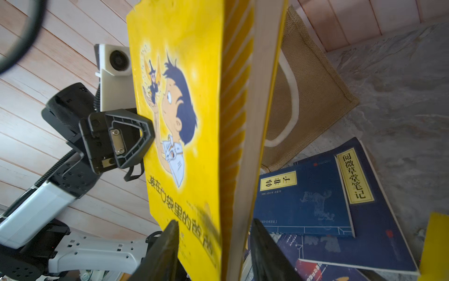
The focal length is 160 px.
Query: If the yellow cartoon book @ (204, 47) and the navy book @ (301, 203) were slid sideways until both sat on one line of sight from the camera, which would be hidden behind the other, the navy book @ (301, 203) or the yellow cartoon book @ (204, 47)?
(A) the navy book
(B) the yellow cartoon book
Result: A
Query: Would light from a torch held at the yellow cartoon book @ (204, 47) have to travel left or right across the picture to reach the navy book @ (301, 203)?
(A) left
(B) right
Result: B
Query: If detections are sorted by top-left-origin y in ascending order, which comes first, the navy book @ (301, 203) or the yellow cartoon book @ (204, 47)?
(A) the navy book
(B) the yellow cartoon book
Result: B
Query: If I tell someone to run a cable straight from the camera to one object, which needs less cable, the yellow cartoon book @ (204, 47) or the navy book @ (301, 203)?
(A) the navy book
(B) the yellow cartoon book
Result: B
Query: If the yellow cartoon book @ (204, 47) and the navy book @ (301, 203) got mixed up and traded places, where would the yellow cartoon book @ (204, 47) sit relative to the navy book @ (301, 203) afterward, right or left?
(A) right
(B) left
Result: A
